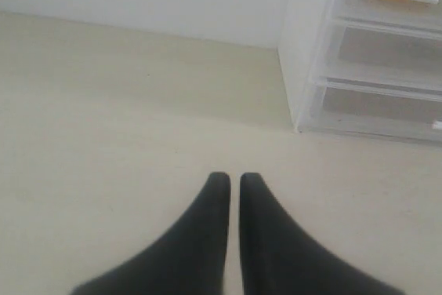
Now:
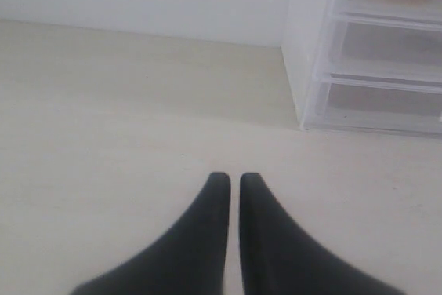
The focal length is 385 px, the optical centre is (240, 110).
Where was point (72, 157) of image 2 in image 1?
[64, 152]
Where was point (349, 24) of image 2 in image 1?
[347, 29]
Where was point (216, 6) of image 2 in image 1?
[214, 6]
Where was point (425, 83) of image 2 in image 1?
[419, 90]
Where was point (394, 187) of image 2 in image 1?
[386, 193]
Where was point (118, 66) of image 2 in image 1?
[114, 62]
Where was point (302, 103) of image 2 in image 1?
[297, 105]
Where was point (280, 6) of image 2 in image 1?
[278, 8]
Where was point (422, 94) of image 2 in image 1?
[416, 101]
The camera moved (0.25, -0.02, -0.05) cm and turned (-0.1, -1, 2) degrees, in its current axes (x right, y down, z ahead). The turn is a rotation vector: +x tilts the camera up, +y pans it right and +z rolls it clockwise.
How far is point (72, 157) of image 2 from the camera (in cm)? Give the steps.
Match in image 1: (64, 152)
Lens distortion: small
With the camera's turn undone = (64, 152) rotated by (0.1, 1, -2) degrees = (74, 157)
Disparity in x = 74 − 72 = 2 px, too small to triangulate
Estimated depth ≈ 41.4 cm
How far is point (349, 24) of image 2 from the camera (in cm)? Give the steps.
Match in image 1: (347, 29)
Lens distortion: small
With the camera's turn undone = (347, 29) rotated by (0.1, 1, -2) degrees = (351, 24)
Disparity in x = 351 − 349 = 2 px, too small to triangulate
Estimated depth ≈ 42.6 cm
